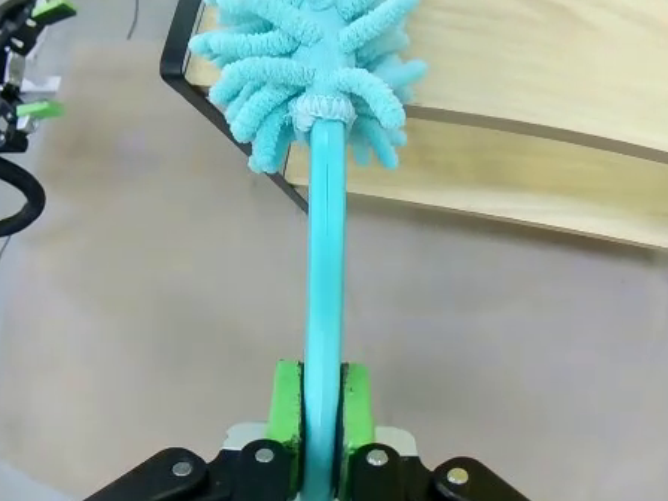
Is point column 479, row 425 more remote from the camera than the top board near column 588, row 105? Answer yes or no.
yes
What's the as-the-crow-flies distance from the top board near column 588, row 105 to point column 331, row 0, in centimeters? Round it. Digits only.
12
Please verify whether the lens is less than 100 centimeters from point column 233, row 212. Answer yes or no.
yes
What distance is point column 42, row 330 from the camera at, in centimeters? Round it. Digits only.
66
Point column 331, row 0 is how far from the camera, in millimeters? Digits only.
141
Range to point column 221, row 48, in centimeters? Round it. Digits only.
14
